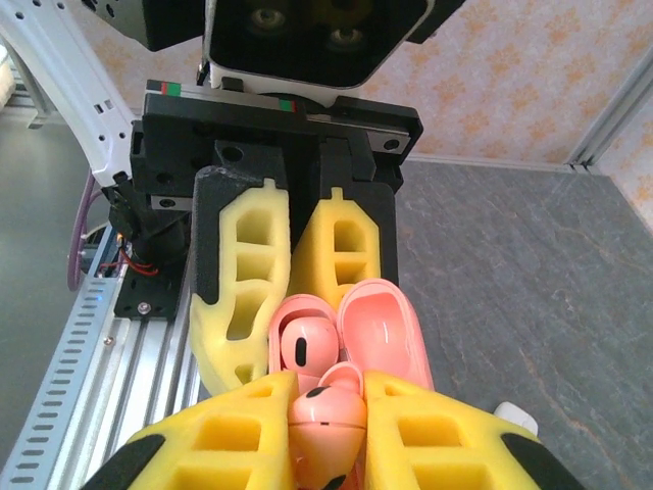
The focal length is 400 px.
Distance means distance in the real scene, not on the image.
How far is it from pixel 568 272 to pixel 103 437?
63.2 cm

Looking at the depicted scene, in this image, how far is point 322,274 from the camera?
0.118m

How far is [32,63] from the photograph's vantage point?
354 mm

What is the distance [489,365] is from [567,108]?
548 mm

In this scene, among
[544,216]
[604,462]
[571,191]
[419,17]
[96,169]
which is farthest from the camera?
[571,191]

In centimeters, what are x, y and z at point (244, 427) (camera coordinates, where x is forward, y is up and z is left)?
(7.1, -3.3, 1.5)

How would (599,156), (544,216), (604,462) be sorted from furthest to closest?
(599,156)
(544,216)
(604,462)

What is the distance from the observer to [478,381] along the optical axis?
46.7cm

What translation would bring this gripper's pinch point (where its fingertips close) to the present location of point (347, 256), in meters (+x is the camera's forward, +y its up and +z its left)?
(0.028, 0.031, -0.005)

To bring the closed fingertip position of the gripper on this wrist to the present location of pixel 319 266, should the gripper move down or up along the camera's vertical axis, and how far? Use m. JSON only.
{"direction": "up", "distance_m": 0.028}

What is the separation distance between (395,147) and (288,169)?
0.146 feet

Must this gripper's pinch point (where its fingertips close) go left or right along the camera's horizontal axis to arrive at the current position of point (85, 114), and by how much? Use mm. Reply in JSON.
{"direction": "left", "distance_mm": 227}

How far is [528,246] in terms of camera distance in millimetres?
616

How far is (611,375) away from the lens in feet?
1.618

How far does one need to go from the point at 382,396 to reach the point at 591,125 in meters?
0.905

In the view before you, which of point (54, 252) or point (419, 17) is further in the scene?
point (54, 252)

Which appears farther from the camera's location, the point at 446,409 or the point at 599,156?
the point at 599,156

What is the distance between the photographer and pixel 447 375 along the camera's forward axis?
46.7 centimetres

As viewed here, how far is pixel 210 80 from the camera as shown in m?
0.132

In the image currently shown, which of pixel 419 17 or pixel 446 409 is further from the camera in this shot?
pixel 419 17

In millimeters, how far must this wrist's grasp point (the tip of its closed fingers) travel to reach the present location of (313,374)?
9

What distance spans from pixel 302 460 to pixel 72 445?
41.4 cm

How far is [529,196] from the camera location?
69.6 cm

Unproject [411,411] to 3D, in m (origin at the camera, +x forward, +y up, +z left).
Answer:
(0.071, -0.030, -0.014)

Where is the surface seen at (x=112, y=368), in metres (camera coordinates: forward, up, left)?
(0.426, -0.136, 0.235)

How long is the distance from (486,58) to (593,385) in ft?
1.713

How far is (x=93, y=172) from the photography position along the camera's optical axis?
1.295 feet
